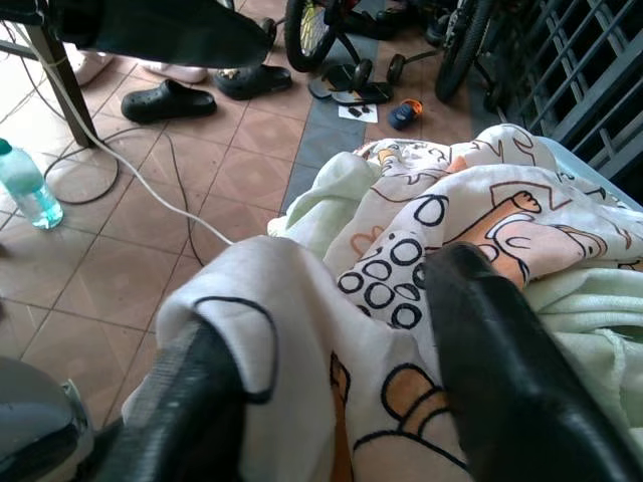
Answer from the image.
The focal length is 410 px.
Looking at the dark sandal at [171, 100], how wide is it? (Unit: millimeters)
102 millimeters

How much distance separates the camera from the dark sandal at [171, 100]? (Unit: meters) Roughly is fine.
1.15 meters

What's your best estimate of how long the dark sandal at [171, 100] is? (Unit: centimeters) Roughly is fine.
25 centimeters

